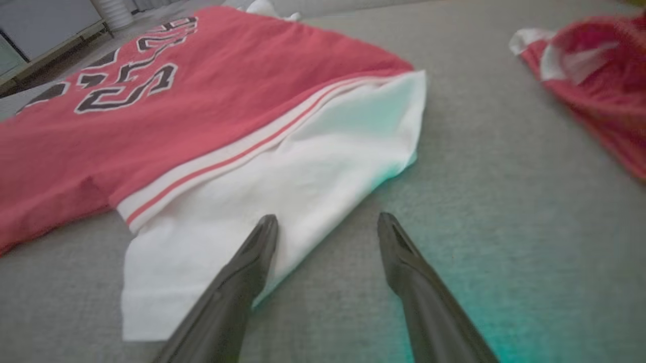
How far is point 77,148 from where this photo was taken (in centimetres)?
14.2

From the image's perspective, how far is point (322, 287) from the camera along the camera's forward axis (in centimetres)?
9.2

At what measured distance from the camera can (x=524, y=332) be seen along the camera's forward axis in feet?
0.251

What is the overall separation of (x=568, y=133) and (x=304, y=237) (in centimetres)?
13.5

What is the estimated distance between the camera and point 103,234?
11.9 centimetres

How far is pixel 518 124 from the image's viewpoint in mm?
123

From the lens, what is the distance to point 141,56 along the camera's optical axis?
0.195 m

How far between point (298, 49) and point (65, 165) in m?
0.149

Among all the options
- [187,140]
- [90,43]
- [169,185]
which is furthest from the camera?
[90,43]

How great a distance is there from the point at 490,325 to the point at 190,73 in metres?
0.203

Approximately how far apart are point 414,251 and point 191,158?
0.371ft

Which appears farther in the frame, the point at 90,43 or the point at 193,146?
the point at 90,43

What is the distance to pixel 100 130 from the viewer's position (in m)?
0.146

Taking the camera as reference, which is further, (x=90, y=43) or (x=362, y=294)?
(x=90, y=43)

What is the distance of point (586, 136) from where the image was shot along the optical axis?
0.113 m

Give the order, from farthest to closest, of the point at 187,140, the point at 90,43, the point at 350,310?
the point at 90,43, the point at 187,140, the point at 350,310

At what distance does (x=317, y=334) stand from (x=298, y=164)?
0.070 m

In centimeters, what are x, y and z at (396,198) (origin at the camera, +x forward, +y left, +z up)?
(10.8, -3.2, 0.1)

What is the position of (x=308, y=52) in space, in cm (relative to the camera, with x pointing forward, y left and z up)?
(14.5, 0.9, 8.7)

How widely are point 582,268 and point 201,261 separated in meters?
0.139

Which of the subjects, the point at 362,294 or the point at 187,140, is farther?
the point at 187,140

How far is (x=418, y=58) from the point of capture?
0.569 feet

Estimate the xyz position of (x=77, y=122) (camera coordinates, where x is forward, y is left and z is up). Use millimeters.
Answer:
(151, 155, 50)
